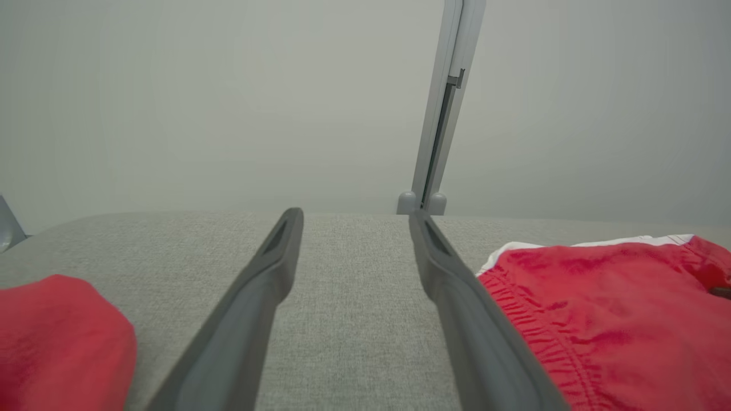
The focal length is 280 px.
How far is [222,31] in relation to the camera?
1.491ft

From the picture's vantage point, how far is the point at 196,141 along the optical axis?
1.792ft

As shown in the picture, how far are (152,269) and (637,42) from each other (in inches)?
31.33

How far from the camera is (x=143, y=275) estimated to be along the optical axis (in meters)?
0.217

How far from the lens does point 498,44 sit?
1.574 ft

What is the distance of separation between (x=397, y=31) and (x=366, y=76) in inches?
3.44

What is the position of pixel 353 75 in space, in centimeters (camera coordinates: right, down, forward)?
(-1.9, -21.9, 49.9)

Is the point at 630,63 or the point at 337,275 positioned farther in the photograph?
the point at 630,63

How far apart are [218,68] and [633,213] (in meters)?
0.981

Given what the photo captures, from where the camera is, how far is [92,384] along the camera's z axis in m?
0.117

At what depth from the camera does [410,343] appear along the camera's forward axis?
0.572ft

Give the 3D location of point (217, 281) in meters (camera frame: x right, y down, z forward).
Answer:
(-0.112, 0.064, 0.214)

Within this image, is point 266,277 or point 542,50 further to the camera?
point 542,50

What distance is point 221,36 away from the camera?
1.504 feet

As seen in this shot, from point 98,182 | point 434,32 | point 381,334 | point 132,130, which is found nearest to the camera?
point 381,334

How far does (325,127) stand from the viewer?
0.544 meters

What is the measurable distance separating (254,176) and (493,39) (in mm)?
523

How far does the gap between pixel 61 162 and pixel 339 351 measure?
29.32 inches

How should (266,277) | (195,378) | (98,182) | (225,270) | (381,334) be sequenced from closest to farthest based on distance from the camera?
(195,378), (266,277), (381,334), (225,270), (98,182)

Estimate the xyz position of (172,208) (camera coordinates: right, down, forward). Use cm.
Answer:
(-42.8, 2.4, 62.0)

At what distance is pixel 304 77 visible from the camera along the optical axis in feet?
1.629

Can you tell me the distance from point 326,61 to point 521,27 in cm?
34.0
